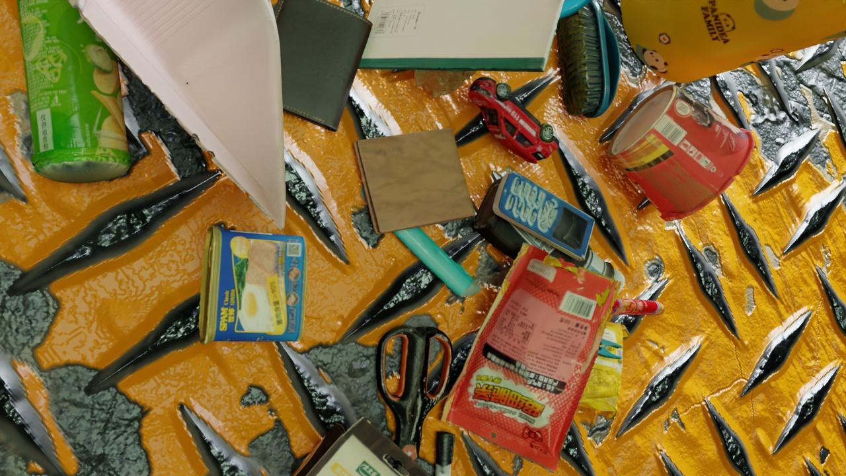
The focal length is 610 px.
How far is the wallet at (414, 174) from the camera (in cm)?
63.1
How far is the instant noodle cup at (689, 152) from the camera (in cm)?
72.1
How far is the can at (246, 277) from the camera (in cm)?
54.2
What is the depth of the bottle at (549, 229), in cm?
68.9
